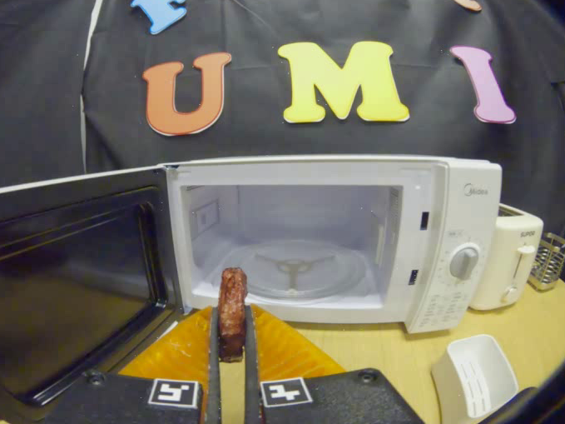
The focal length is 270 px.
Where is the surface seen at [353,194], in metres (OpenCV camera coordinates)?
(0.146, -0.038, 0.532)

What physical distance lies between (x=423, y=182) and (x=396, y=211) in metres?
0.057

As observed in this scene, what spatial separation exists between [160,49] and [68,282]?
91.4 centimetres

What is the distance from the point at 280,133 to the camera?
724 millimetres

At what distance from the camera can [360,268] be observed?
0.439 metres

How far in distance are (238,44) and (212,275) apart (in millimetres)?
754

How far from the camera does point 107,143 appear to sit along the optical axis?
75.5 cm

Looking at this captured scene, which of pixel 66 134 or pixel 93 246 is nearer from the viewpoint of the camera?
pixel 93 246

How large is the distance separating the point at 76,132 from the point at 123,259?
0.765m

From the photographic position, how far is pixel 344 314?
1.111 ft

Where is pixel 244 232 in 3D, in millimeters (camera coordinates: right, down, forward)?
(-84, 53, 590)

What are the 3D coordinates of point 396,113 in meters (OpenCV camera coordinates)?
(0.340, -0.302, 0.665)

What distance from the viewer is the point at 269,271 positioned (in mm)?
440

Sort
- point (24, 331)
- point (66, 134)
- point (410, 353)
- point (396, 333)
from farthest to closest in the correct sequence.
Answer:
1. point (66, 134)
2. point (396, 333)
3. point (410, 353)
4. point (24, 331)

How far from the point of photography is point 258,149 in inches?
29.13

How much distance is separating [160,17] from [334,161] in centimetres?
96.0

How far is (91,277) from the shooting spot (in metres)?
0.184

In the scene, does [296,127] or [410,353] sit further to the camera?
[296,127]

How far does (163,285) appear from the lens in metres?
0.294

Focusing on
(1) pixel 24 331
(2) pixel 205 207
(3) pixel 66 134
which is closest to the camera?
(1) pixel 24 331

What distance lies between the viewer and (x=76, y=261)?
0.553ft

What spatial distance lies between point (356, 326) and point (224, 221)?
35.0 cm
